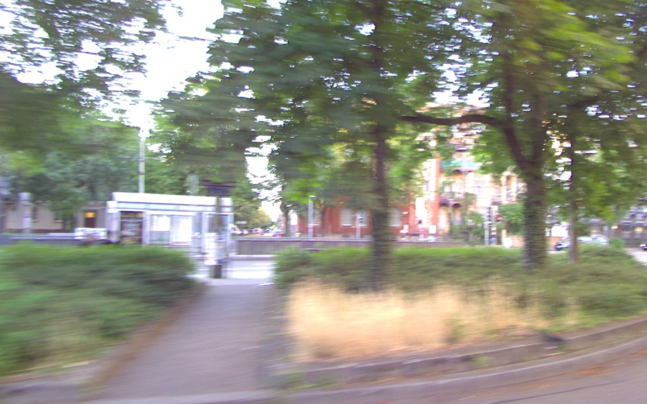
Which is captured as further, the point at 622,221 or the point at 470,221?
the point at 622,221

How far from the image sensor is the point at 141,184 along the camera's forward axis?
40.8 m

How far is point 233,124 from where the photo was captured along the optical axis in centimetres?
533

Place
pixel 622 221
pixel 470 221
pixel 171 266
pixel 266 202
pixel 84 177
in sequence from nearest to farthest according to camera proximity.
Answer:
pixel 171 266
pixel 84 177
pixel 266 202
pixel 470 221
pixel 622 221

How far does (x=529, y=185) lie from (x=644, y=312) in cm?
430

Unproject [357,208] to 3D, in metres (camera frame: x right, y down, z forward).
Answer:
(0.46, 0.09, 6.07)

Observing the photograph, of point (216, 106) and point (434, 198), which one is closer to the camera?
point (216, 106)

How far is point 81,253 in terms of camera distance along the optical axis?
8.14 meters

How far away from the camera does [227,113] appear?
225 inches

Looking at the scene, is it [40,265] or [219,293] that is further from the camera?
[219,293]

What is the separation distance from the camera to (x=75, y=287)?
640 cm

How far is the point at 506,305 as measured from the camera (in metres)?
6.65

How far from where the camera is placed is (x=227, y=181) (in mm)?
5304

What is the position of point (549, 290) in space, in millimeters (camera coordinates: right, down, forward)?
(4087, 1543, 8194)

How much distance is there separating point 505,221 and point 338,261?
2064 inches

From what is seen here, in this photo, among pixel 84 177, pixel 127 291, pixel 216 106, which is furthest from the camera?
pixel 84 177

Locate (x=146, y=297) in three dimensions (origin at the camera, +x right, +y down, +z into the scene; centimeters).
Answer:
(-270, 139, 662)

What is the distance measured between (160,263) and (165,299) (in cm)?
113

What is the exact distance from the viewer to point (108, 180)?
39.2 m

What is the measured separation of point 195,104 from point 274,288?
174 inches

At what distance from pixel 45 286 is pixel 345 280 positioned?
5008 mm

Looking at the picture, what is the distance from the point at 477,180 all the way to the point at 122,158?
4394 cm

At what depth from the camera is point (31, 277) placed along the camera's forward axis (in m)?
6.12
